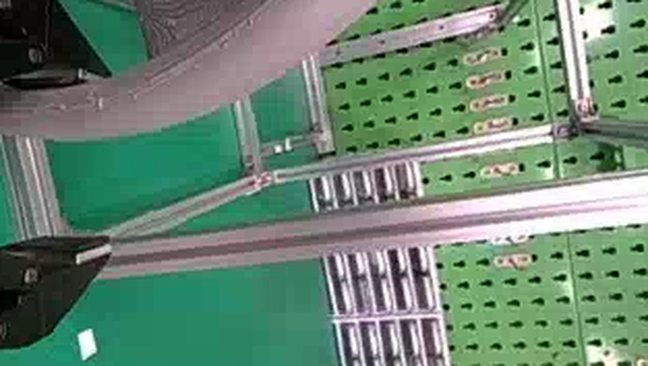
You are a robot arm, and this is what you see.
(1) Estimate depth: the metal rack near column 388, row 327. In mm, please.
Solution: 932
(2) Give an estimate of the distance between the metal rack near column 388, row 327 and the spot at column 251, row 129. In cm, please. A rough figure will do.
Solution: 53
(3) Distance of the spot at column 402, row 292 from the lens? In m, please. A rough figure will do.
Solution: 0.92
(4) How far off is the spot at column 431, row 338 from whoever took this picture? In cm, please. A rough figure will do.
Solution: 92
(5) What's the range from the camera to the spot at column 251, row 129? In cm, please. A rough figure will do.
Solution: 63
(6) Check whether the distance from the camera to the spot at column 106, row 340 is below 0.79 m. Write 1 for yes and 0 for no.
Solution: 1
